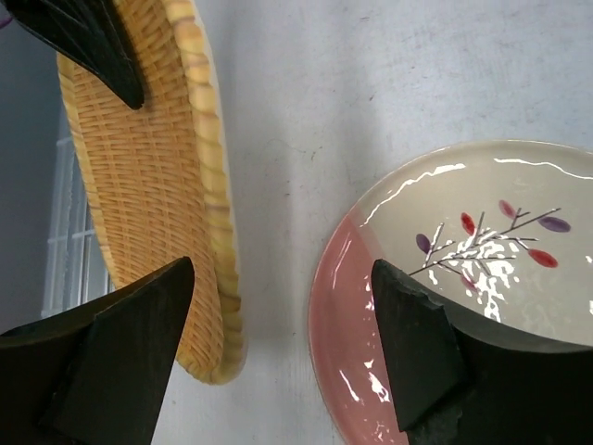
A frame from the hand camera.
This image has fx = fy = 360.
In terms of the image's left and right, which way does the woven plate @ (153,161) go to reach the pink-and-cream floral round plate @ (486,222)?
right
i'm wondering: would 15 centimetres forward leave the fingertips short of the woven plate @ (153,161)? Yes or no?
no
